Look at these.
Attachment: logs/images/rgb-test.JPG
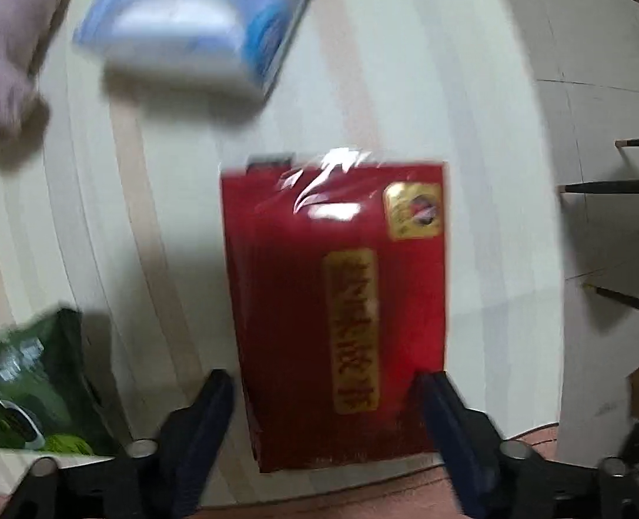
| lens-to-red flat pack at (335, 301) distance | 101 millimetres |
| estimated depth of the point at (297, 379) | 104 millimetres |
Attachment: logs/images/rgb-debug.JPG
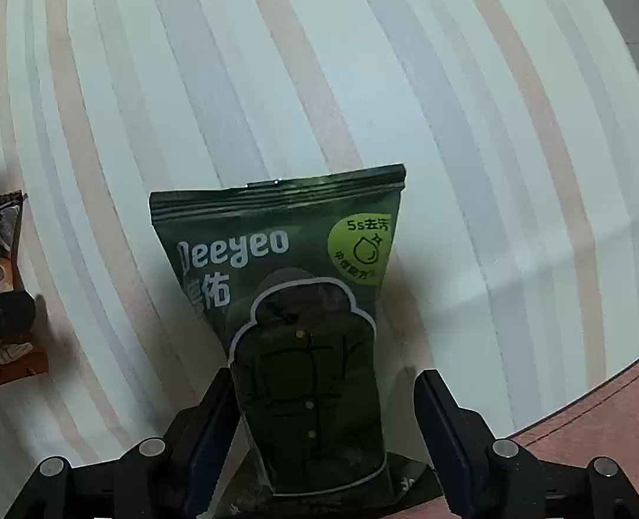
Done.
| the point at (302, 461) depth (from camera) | 97 millimetres |
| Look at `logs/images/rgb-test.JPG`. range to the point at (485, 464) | 64 millimetres |
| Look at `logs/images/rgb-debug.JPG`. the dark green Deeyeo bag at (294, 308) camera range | 84 millimetres |
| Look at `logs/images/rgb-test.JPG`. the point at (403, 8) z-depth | 93 millimetres |
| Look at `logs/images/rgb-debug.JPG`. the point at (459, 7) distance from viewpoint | 107 millimetres |
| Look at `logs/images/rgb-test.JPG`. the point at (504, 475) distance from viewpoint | 62 millimetres |
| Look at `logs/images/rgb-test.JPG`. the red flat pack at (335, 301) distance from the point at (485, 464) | 58 millimetres |
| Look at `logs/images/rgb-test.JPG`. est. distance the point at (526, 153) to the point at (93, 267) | 148 millimetres |
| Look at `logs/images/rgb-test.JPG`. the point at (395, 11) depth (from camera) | 93 millimetres |
